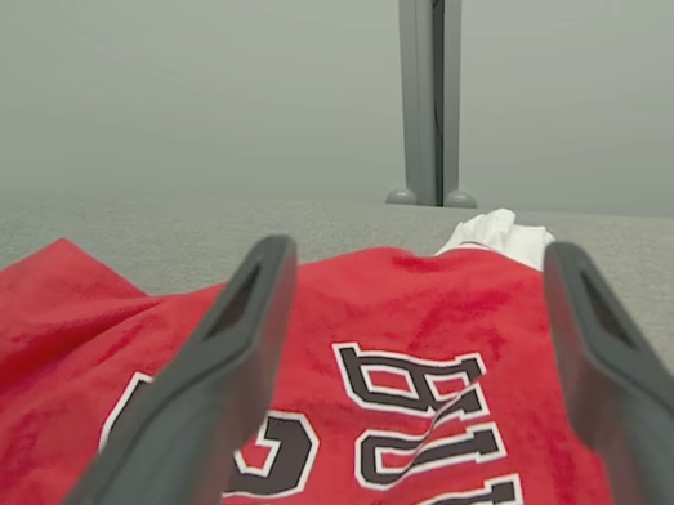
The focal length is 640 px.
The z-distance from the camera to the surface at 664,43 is 58.6 centimetres.
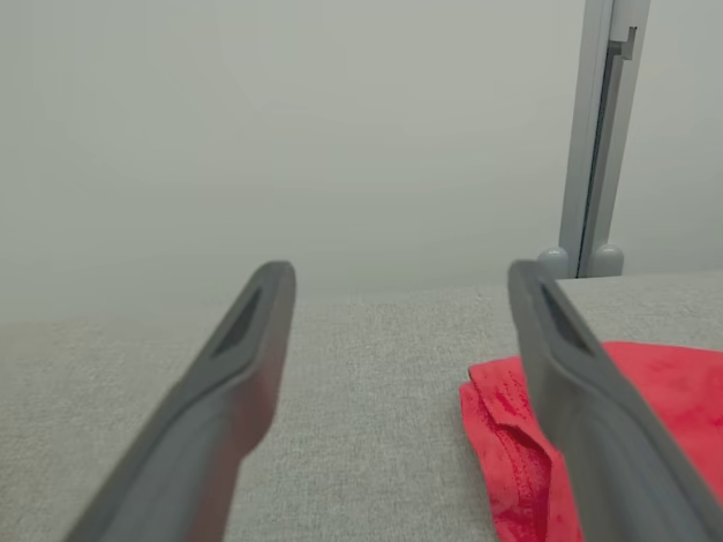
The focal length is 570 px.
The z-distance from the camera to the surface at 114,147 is 63.5 centimetres.
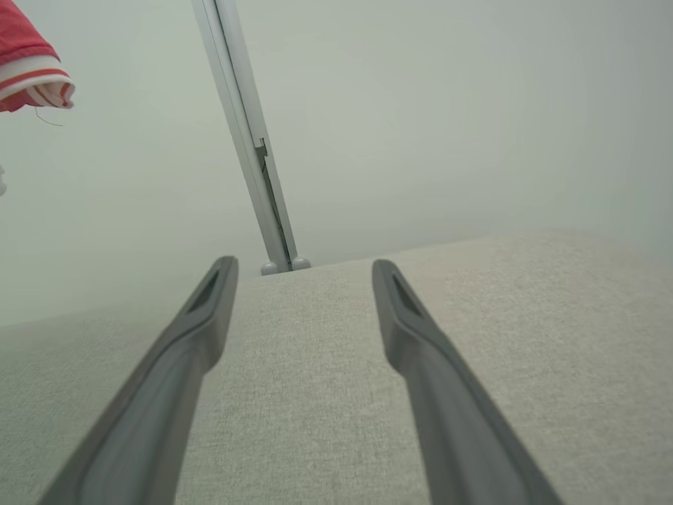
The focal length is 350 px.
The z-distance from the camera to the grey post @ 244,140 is 63.4 centimetres.
